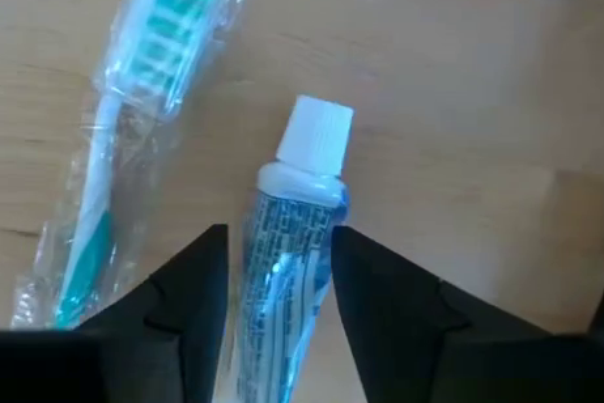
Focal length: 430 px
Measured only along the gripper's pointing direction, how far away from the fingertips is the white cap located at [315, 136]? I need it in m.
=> ~0.006 metres
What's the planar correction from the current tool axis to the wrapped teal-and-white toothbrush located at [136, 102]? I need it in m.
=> Left by 0.039 metres; up by 0.034 metres
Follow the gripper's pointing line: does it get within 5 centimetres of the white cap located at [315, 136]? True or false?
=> True
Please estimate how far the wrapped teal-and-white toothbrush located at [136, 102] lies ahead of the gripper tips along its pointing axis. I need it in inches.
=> ~0.6 inches
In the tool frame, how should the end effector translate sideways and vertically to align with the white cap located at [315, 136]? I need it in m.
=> Right by 0.007 metres; up by 0.027 metres
